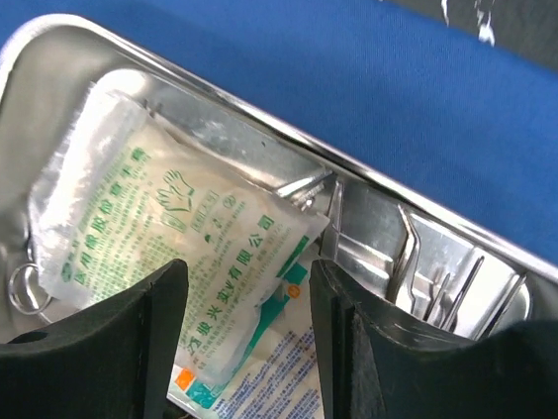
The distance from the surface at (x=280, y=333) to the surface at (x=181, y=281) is 5 cm.
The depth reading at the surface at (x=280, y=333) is 16 cm.
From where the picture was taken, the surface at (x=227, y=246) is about 16 cm away.
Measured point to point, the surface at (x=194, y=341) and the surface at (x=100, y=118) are 11 cm apart.
